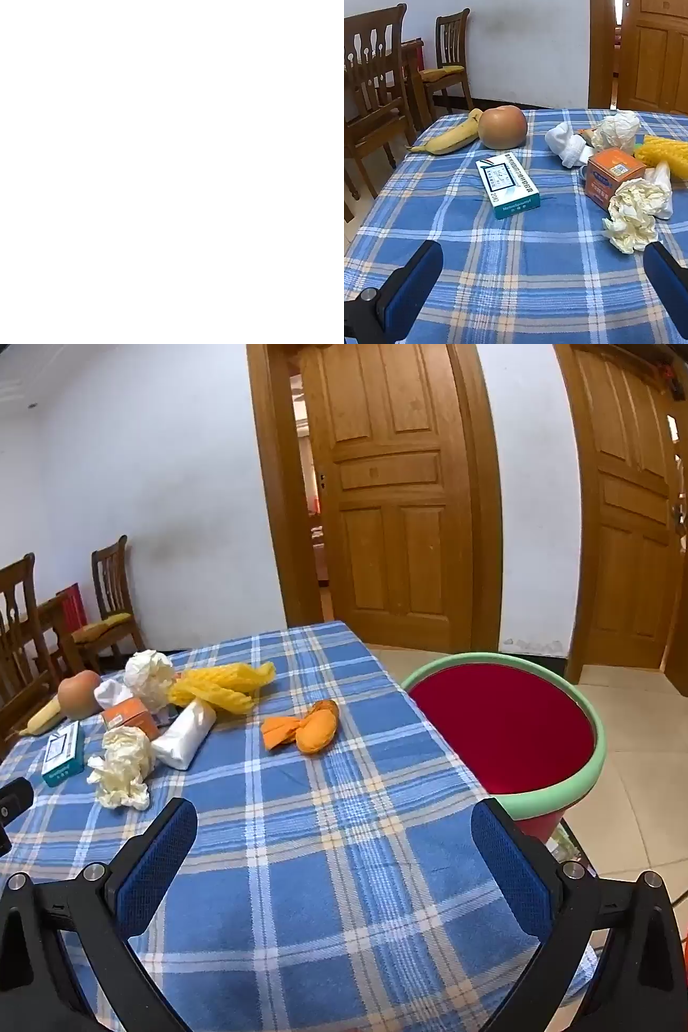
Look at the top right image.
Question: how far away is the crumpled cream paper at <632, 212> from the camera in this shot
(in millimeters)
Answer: 170 millimeters.

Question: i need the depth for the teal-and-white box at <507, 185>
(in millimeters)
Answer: 252 millimeters.

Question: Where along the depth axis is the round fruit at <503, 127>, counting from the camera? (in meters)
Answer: 0.319 meters.

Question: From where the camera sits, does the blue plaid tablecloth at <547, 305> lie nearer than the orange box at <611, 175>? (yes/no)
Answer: Yes.

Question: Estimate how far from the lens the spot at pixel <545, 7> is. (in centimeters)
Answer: 124.1 centimeters.

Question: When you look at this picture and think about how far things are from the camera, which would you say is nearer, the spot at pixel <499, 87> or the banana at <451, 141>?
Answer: The banana at <451, 141>.

